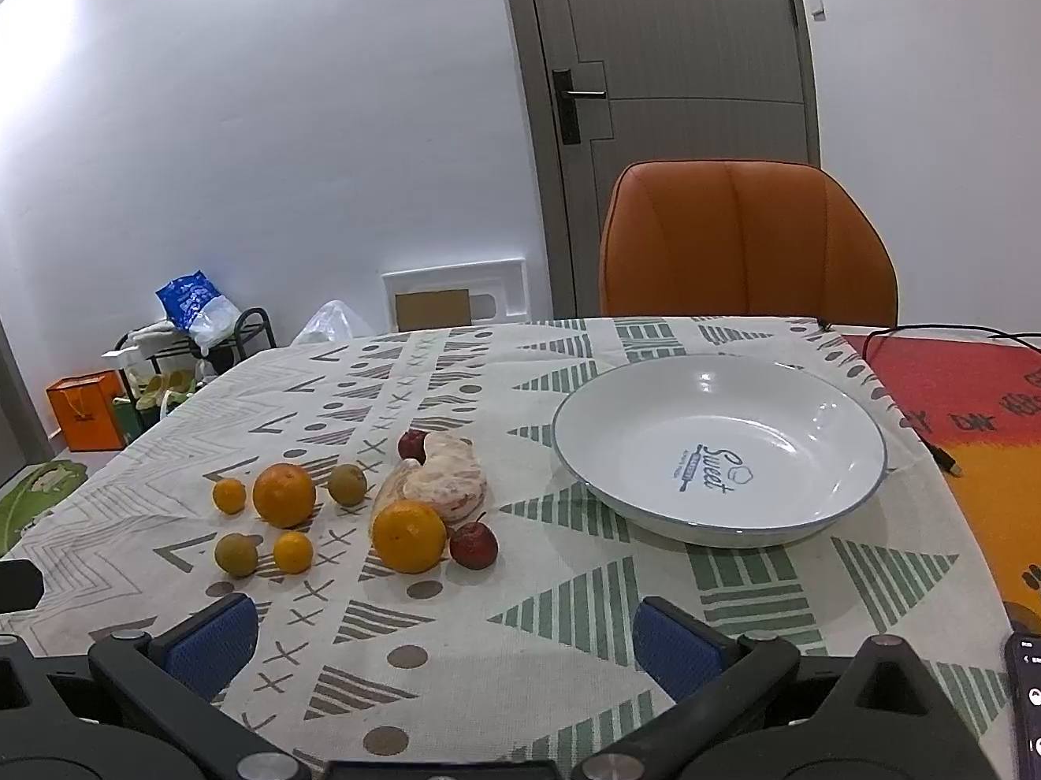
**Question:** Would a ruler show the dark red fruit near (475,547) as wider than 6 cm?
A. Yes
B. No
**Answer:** B. No

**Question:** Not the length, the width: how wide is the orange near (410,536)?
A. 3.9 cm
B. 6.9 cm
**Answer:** A. 3.9 cm

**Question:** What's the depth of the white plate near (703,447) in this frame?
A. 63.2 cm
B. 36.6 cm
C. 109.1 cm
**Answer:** B. 36.6 cm

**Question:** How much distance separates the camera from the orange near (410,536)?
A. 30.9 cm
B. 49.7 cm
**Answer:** A. 30.9 cm

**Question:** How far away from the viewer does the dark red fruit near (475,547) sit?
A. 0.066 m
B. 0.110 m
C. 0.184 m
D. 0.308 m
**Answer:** D. 0.308 m

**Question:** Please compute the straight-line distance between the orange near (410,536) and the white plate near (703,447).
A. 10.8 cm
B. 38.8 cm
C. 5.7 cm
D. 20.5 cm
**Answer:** D. 20.5 cm

